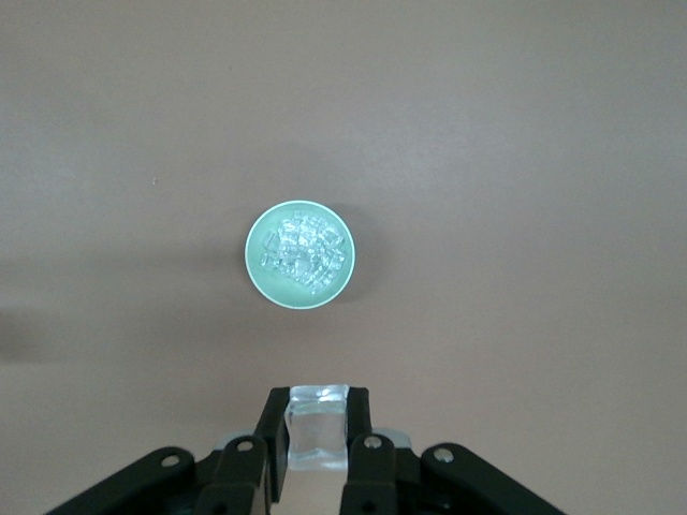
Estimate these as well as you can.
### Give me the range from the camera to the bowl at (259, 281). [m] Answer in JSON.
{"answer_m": 0.525}

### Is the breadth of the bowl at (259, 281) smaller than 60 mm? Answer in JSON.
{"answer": false}

